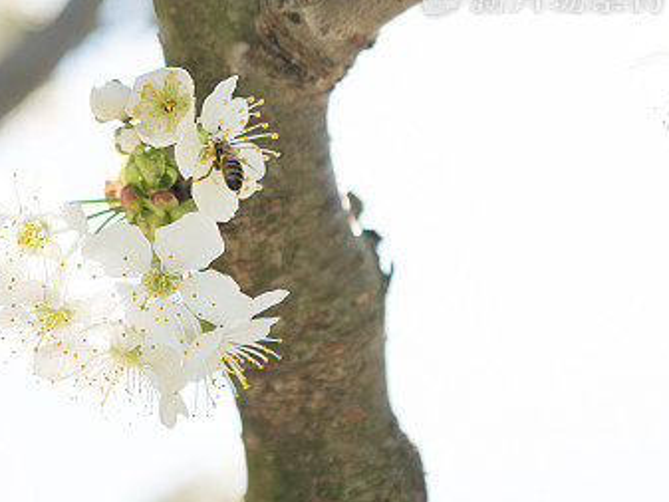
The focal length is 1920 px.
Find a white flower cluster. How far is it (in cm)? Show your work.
Pixel: (132, 251)
Edge pixels: (64, 381), (227, 80)
Size in the image = √((227 − 64)² + (381 − 80)²) = 342 px
True size ≈ 8.5 cm
Depth = focal length × true size ÷ size in the image = 1920 × 8.5 ÷ 342 = 47.7 cm
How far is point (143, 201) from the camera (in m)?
0.478
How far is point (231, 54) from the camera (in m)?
0.519
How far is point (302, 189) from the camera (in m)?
0.518
